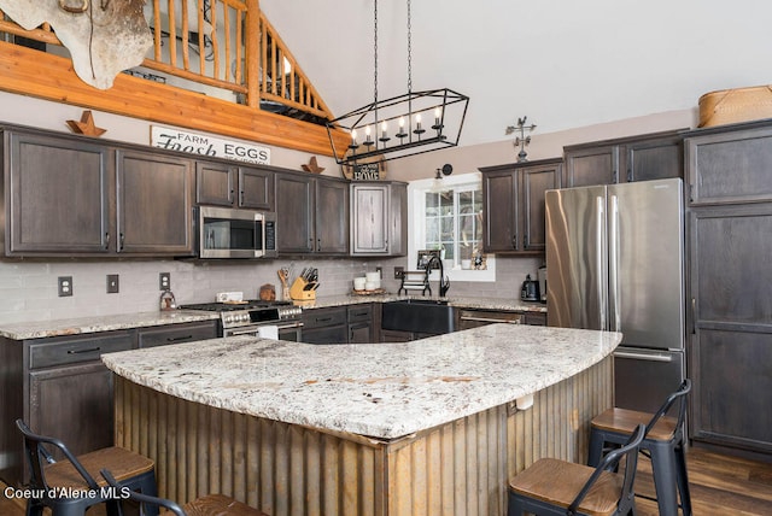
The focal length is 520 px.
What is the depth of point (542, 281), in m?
4.787
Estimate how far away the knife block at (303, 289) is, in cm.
500.0
